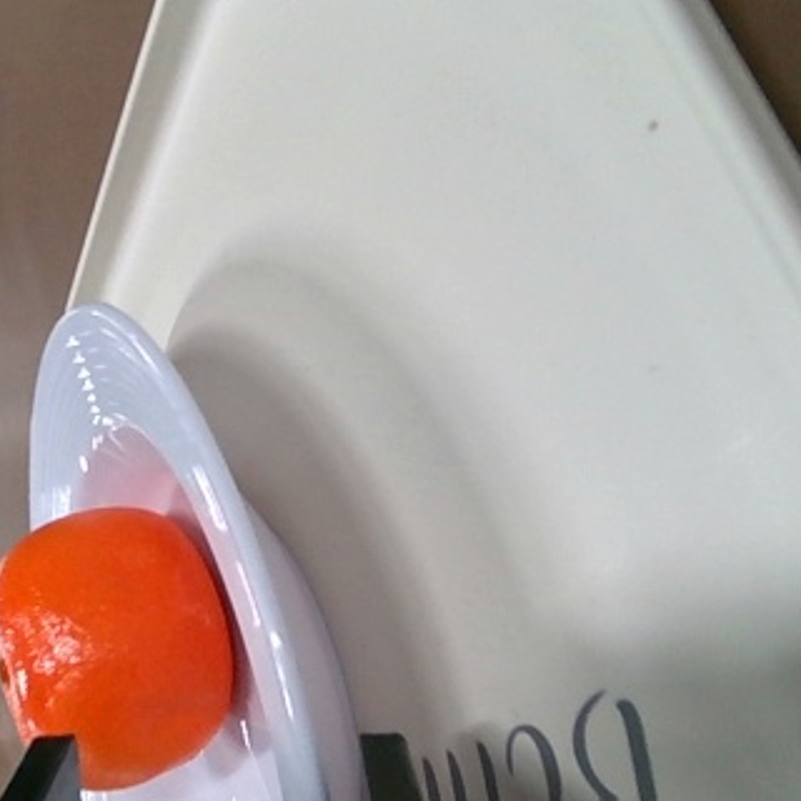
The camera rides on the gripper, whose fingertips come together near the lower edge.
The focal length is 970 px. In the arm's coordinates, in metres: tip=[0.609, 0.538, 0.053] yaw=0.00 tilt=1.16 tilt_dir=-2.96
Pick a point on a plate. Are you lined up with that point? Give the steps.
Plate: pixel (281, 687)
Going straight down, the gripper lands at: (444, 714)
Gap right in the picture ≈ 0.002 m
Gap up in the picture ≈ 0.016 m
Picture right, in the arm's axes = (cos(yaw), sin(yaw)) = (cos(0.00), sin(0.00)) = (1.000, 0.000)
Picture up, in the arm's axes = (-sin(yaw), cos(yaw)) = (0.000, 1.000)
Move = gap right × picture right + gap up × picture up = 0.002 × (1.000, 0.000) + 0.016 × (0.000, 1.000) = (0.002, 0.016) m
Target = tip + move = (0.609, 0.538) + (0.002, 0.016) = (0.611, 0.554) m
Distance to move = √(0.002² + 0.016²) = 0.016 m
Lined up (within 0.02 m)? 0.016 < 0.02, so yes
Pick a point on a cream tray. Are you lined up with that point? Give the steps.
Cream tray: pixel (551, 324)
Going straight down, the gripper lands at: (444, 714)
Gap right in the picture ≈ 0.022 m
Gap up in the picture ≈ 0.077 m
Picture right, in the arm's axes = (cos(yaw), sin(yaw)) = (cos(0.00), sin(0.00)) = (1.000, 0.000)
Picture up, in the arm's axes = (-sin(yaw), cos(yaw)) = (0.000, 1.000)
Move = gap right × picture right + gap up × picture up = 0.022 × (1.000, 0.000) + 0.077 × (0.000, 1.000) = (0.022, 0.077) m
Target = tip + move = (0.609, 0.538) + (0.022, 0.077) = (0.631, 0.615) m
Distance to move = √(0.022² + 0.077²) = 0.080 m
Lined up (within 0.02 m)? 0.080 ≥ 0.02, so no
